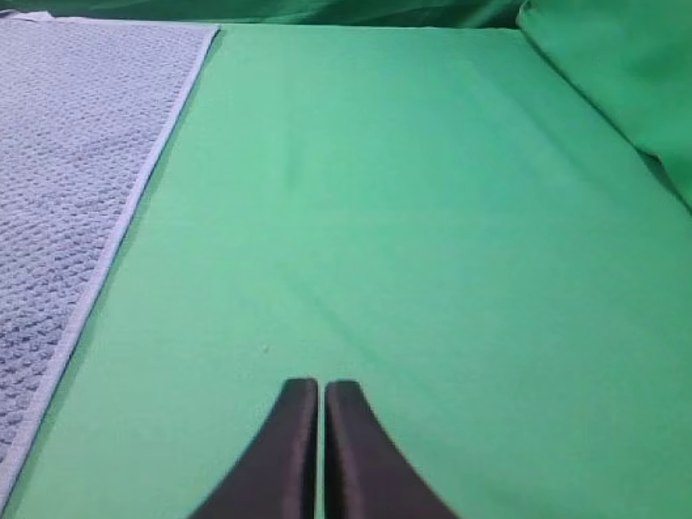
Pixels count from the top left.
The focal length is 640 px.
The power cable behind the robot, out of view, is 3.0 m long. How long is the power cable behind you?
3.0 m
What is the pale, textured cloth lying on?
The flat green surface
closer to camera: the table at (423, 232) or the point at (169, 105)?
The table at (423, 232).
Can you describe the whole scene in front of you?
A flat green surface fills most of the view, with a pale greyish-purple textured cloth along the left side. Green material rises along the right side and the back. The dark tips of your gripper show at the bottom, and the middle of the surface is clear.
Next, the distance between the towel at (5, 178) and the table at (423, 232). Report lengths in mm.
~268 mm.
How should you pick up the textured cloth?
Pinch its edge gently and lift slowly
